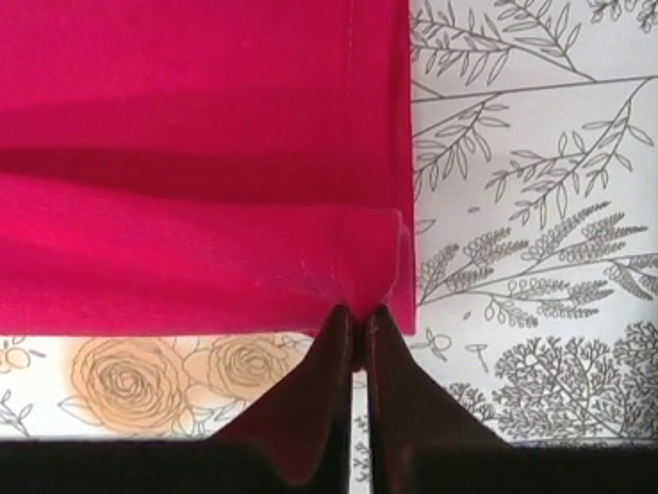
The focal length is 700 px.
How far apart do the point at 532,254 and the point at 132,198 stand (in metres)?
0.12

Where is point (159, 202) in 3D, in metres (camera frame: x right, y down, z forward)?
(-0.046, -0.012, 0.196)

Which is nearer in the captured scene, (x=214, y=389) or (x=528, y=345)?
(x=528, y=345)

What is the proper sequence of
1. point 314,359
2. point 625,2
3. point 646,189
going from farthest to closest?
1. point 646,189
2. point 625,2
3. point 314,359

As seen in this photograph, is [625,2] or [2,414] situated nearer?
[625,2]

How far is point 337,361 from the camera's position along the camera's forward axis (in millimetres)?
109

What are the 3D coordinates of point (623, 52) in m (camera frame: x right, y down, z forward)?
(0.076, -0.050, 0.175)

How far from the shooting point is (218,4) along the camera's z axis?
17.8 centimetres

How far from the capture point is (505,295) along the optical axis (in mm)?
208

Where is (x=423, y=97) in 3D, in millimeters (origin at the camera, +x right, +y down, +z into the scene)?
(25, -40, 185)

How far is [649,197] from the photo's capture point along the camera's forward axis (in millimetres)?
190

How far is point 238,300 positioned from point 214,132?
47mm

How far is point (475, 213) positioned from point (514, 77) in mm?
40

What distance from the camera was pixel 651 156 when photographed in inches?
7.29

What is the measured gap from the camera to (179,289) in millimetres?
205

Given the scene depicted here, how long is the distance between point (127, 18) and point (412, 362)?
0.409 feet

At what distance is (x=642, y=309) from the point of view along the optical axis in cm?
20.5

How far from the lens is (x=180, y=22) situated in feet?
0.59

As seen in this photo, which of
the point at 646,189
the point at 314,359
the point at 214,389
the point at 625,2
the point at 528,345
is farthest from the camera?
the point at 214,389

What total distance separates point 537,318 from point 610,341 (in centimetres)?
2.4

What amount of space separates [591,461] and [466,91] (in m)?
0.16

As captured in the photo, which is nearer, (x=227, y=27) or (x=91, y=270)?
(x=227, y=27)

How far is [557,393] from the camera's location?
22.1cm
